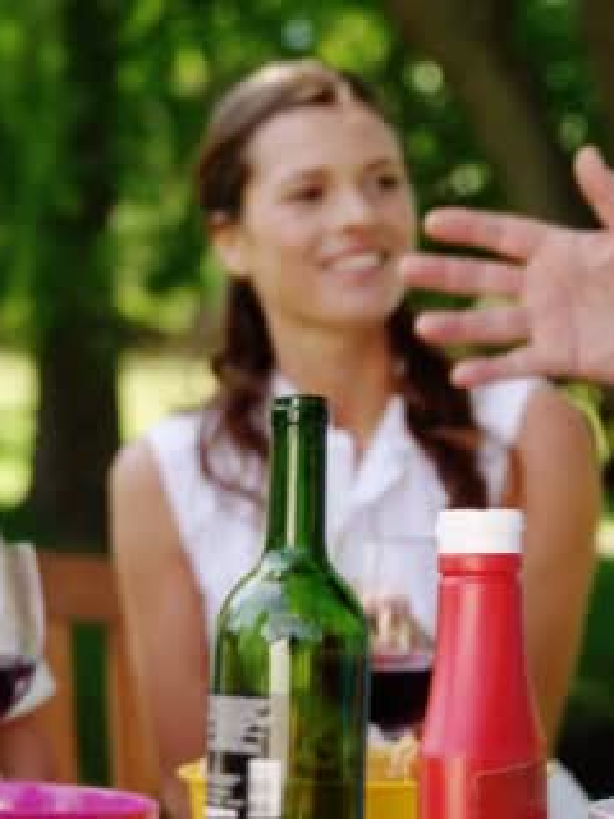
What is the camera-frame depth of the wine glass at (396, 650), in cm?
200.6
